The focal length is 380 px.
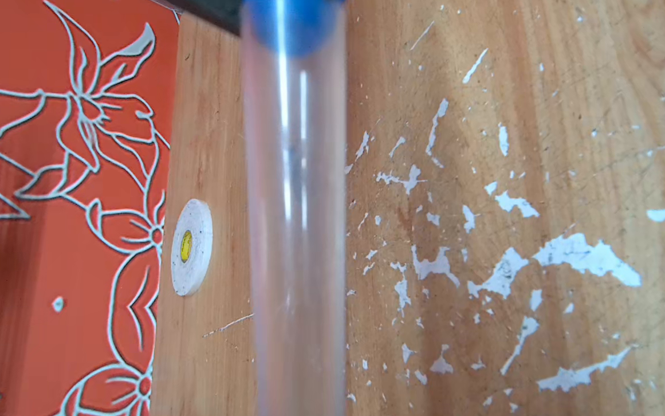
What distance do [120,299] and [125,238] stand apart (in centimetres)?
9.8

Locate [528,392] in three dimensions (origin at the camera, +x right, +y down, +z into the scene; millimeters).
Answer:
(86, 76, 170)

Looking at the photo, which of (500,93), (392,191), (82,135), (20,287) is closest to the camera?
(500,93)

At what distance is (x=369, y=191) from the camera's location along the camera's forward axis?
0.27m

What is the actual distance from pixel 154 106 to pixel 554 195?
72.8cm

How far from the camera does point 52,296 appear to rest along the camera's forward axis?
543 mm

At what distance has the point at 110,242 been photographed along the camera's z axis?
0.61 metres

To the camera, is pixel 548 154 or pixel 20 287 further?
pixel 20 287

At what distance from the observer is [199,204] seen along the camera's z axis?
500 mm

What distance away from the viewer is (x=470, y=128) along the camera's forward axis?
0.718 feet

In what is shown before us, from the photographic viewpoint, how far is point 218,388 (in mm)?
394

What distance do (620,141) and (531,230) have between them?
0.152 ft

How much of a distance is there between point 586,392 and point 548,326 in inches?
1.05

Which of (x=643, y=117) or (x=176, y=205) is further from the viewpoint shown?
(x=176, y=205)

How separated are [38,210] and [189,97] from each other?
284 mm

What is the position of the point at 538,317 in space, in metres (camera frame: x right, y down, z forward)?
(0.091, 0.046, 0.174)

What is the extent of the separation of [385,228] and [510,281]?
0.281 ft

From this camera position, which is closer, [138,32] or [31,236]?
[31,236]

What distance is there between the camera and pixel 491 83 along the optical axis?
21.5 cm

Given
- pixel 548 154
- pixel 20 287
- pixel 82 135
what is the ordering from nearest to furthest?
pixel 548 154, pixel 20 287, pixel 82 135

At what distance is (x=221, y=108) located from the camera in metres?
0.52

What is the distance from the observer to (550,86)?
19.1 cm

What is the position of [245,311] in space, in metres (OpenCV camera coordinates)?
(-0.088, 0.097, 0.376)
